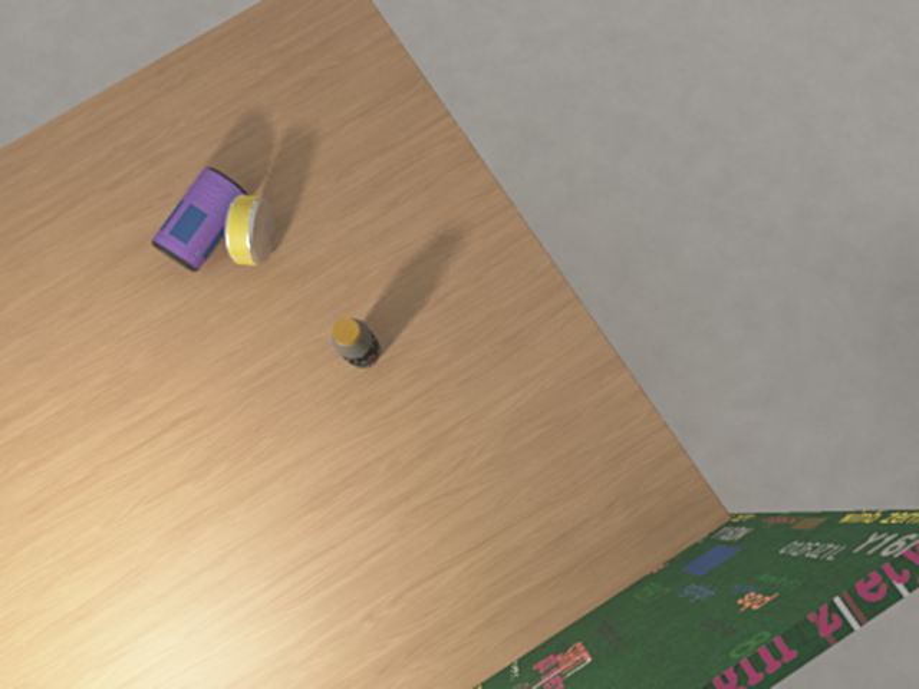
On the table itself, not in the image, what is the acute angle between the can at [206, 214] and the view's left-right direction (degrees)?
~58°

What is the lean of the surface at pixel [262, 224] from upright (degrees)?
~0°

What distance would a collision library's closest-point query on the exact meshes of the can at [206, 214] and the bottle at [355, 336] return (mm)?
~208 millimetres

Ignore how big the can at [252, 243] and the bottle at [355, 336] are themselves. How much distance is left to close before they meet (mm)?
~141 millimetres

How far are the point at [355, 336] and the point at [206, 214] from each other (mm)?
~266 millimetres

